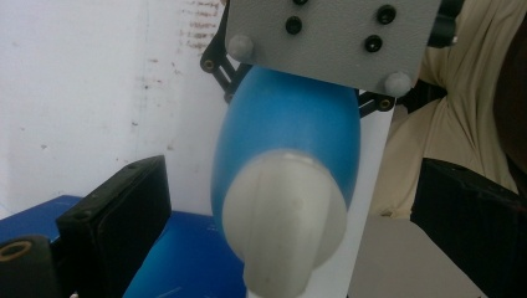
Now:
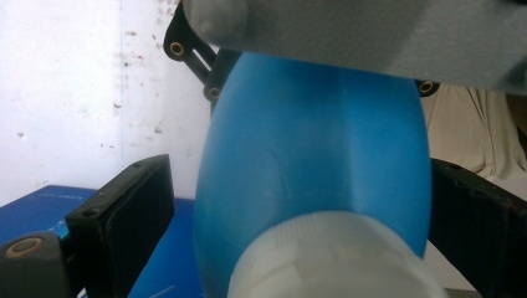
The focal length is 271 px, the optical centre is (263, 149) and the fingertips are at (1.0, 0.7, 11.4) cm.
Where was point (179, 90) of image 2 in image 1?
[192, 111]
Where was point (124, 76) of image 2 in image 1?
[144, 97]
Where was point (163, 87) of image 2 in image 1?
[178, 108]
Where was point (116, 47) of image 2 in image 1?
[138, 72]
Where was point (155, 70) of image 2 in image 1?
[172, 93]
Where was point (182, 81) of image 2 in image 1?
[195, 103]
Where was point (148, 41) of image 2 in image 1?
[168, 68]
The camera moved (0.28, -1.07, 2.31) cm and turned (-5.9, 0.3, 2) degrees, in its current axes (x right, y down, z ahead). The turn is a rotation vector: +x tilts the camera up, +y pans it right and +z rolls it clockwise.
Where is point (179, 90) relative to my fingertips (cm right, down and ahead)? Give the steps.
Match in image 1: (192, 111)
Lens distortion: small
Corrected for the turn = (192, 111) rotated by (5.9, -0.3, -2) degrees = (187, 85)
Disparity in x = 187 − 179 = 8 px, too small to triangulate
Depth by eye ≈ 29.3 cm
Right of the camera ≈ -9.2 cm
Down from the camera ≈ -6.5 cm
From the fingertips = (right, down, depth) − fingertips = (-9.2, -6.5, 29.3) − (1.0, 0.7, 11.4) = (-10.2, -7.2, 17.9) cm
If I closed now, would that point be between the fingertips? no
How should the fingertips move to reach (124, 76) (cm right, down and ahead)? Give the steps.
Match in image 1: (144, 97)
Lens distortion: small
Corrected for the turn = (144, 97) rotated by (5.9, -0.3, -2) degrees = (137, 72)
Disparity in x = 137 − 124 = 13 px
Pixels from centre = 137 − 263 = -126 px
Depth = (focal length × move right − pixels from centre × move ahead) / disparity = (271 × 0.28 − (-126) × 2.31) / 13 = (75.88 − (-291.06)) / 13 = 366.94 / 13 = 28.2 cm
Right of the camera ≈ -14.6 cm
Down from the camera ≈ -7.7 cm
From the fingertips = (right, down, depth) − fingertips = (-14.6, -7.7, 28.2) − (1.0, 0.7, 11.4) = (-15.6, -8.4, 16.8) cm
If I closed now, would that point be between the fingertips? no
